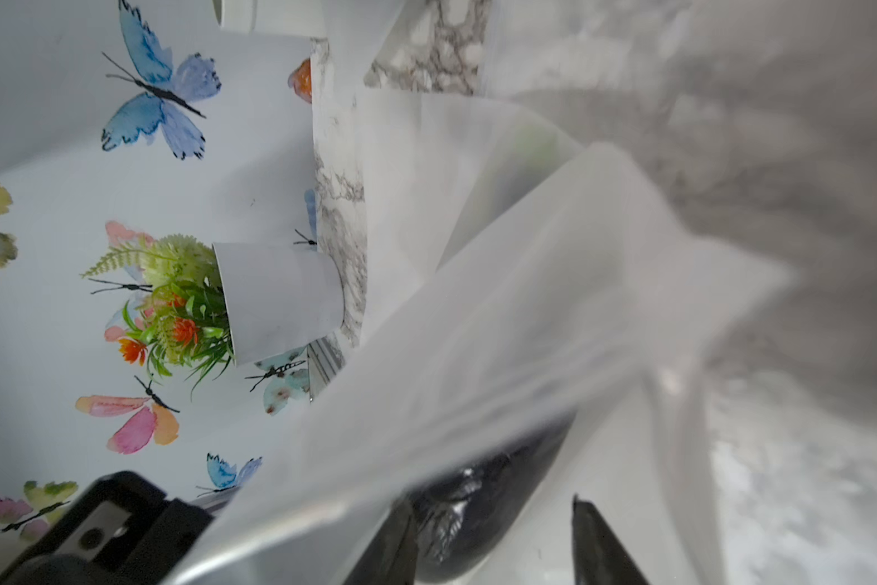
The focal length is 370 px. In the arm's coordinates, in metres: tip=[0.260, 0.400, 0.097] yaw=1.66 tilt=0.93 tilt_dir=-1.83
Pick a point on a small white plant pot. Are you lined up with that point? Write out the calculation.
Small white plant pot: pixel (284, 296)
Where the gripper would land if lowered straight down: (659, 424)
Gap right in the image ≈ -0.369 m
Gap up in the image ≈ 0.010 m
Image right, in the arm's axes = (cos(yaw), sin(yaw)) = (cos(1.66), sin(1.66)) = (-0.089, 0.996)
Image up, in the arm's axes = (-sin(yaw), cos(yaw)) = (-0.996, -0.089)
Move = gap right × image right + gap up × image up = -0.369 × (-0.089, 0.996) + 0.010 × (-0.996, -0.089) = (0.023, -0.368) m
New position = tip + move = (0.260, 0.400) + (0.023, -0.368) = (0.283, 0.032) m
Distance to move = √(0.023² + (-0.368)²) = 0.369 m
Lined up (within 0.02 m)? 0.369 ≥ 0.02, so no
